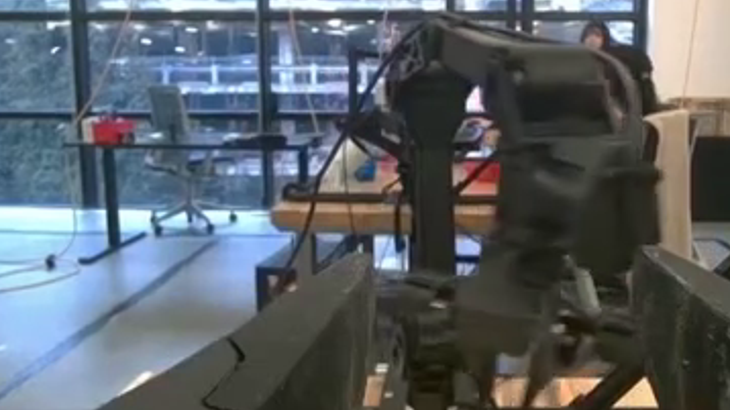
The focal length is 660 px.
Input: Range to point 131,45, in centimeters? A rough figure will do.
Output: 477 cm
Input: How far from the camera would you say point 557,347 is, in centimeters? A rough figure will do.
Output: 45 cm
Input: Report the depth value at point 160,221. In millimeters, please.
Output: 4995 mm
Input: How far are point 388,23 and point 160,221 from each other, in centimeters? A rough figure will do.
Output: 217 cm
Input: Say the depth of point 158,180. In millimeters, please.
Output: 4946 mm
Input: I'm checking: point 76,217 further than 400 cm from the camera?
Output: yes
